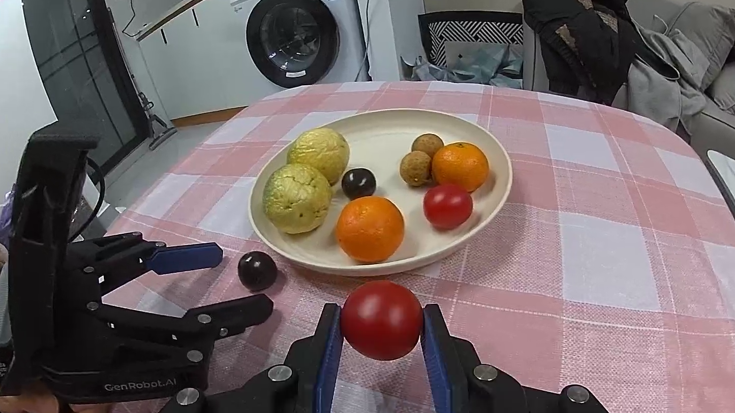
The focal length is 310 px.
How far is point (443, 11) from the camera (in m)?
1.243
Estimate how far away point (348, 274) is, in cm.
16.3
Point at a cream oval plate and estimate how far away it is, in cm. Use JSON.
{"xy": [497, 196], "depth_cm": 18.9}
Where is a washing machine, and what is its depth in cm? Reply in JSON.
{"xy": [295, 19], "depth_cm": 120.2}
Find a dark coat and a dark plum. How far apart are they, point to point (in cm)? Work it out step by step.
Dark coat: pixel (569, 9), depth ≈ 52.6 cm
Dark plum: pixel (358, 183), depth ≈ 21.9 cm
Difference in the image plane ≈ 74.4 cm
Depth difference = 52.6 - 21.9 = 30.7 cm
Distance = sqrt(difference in the image plane^2 + depth difference^2) = sqrt(74.4^2 + 30.7^2) = 80.5 cm
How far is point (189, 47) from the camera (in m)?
1.341
